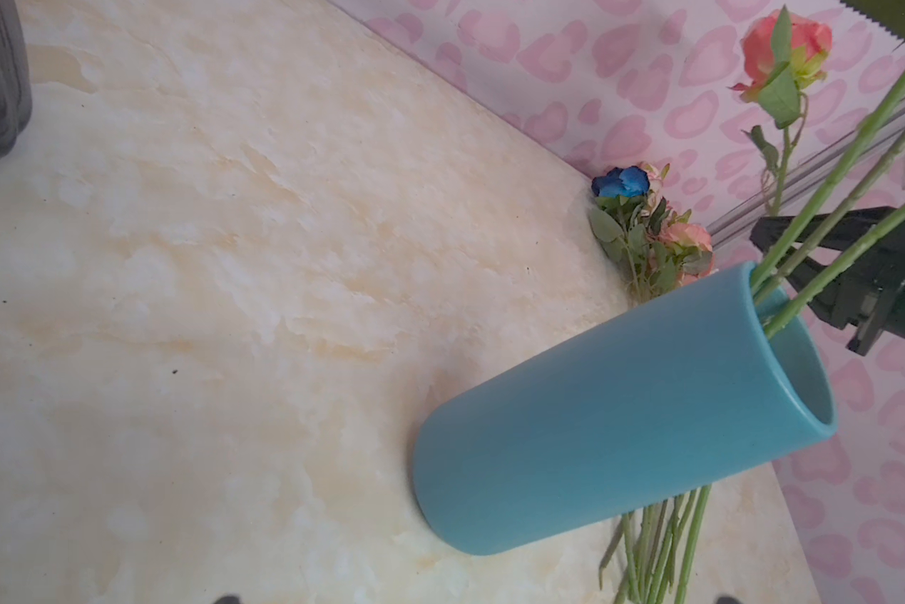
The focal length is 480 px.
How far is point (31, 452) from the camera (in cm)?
20.1
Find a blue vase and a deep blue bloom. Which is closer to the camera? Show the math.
Blue vase: pixel (668, 400), depth ≈ 19.1 cm
Deep blue bloom: pixel (620, 183), depth ≈ 63.3 cm
Depths: 19.1 < 63.3
Closer: blue vase
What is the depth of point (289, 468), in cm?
26.5
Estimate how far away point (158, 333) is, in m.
0.250
